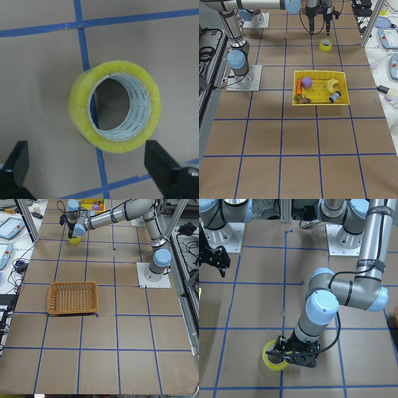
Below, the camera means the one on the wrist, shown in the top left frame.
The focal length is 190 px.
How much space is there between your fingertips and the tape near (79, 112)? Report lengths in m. 0.062
